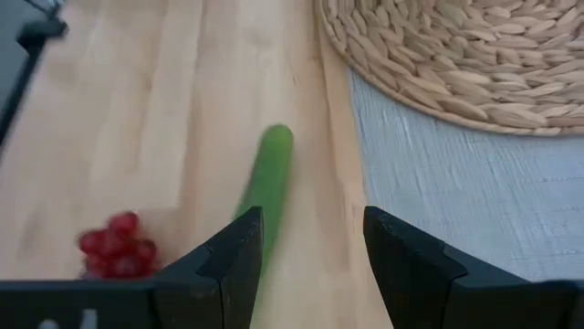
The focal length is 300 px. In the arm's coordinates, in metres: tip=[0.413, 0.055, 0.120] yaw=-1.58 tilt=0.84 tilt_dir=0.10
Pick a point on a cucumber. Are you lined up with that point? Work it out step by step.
Cucumber: at (272, 174)
Where the gripper would land, going straight down: (324, 268)
Error right in the picture ≈ -0.036 m
Error up in the picture ≈ 0.065 m
Picture right, in the arm's axes = (cos(yaw), sin(yaw)) = (cos(-1.58), sin(-1.58)) = (-0.009, -1.000)
Picture up, in the arm's axes = (-sin(yaw), cos(yaw)) = (1.000, -0.009)
Move = error right · picture right + error up · picture up = -0.036 · (-0.009, -1.000) + 0.065 · (1.000, -0.009) = (0.065, 0.035) m
New position = tip + move = (0.413, 0.055) + (0.065, 0.035) = (0.478, 0.090) m
Length of the move = √(0.065² + 0.035²) = 0.074 m
Lined up (within 0.02 m)? 0.074 ≥ 0.02, so no
